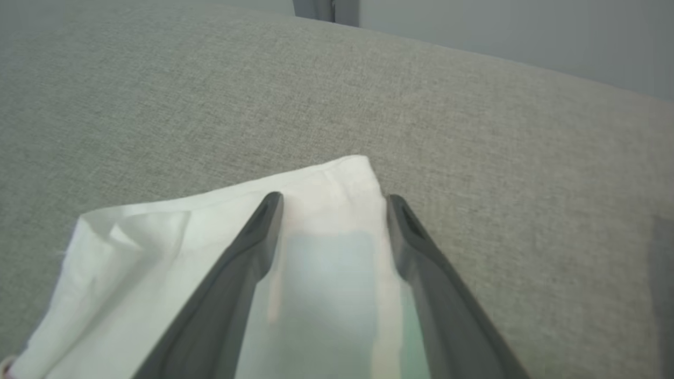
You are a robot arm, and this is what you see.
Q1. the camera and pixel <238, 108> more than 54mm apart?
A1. Yes.

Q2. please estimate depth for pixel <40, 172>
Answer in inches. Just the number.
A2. 4.6

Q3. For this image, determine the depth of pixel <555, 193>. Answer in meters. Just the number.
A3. 0.115

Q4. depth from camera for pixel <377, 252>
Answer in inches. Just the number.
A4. 4.1

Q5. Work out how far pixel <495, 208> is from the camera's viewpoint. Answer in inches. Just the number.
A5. 4.4

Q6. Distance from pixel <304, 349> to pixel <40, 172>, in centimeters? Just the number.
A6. 14.3

